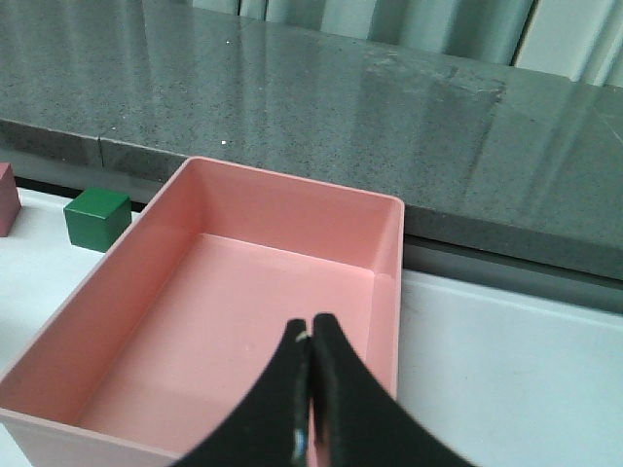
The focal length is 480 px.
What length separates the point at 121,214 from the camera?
0.523 meters

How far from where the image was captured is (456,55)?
1.016 metres

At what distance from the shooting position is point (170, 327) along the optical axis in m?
0.445

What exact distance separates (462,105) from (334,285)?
419mm

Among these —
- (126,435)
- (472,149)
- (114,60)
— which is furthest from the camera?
(114,60)

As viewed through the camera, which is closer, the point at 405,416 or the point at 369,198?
the point at 405,416

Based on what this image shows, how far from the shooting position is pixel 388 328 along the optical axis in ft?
1.218

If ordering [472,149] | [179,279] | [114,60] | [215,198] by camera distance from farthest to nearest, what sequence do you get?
[114,60], [472,149], [215,198], [179,279]

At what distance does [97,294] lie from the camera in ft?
1.211

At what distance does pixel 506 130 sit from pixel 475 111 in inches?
2.84

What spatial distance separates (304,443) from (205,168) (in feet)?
1.534

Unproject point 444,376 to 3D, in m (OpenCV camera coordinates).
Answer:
(0.120, 0.141, 0.444)

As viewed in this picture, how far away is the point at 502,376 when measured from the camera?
17.83 inches

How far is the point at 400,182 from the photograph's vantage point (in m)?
0.540

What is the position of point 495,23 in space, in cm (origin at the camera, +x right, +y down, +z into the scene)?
(36.0, -39.8, 95.9)

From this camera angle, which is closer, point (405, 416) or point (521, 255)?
point (405, 416)

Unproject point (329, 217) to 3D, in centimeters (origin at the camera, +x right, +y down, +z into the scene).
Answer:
(1.6, -0.7, 51.8)

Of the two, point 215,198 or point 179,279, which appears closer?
point 179,279

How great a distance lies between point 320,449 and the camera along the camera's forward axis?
0.096 m

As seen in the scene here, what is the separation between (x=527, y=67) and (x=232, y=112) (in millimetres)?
655

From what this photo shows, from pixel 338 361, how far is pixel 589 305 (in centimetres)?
54.9

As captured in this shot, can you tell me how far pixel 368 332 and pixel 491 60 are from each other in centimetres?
75.4

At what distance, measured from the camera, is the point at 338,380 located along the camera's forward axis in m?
0.084
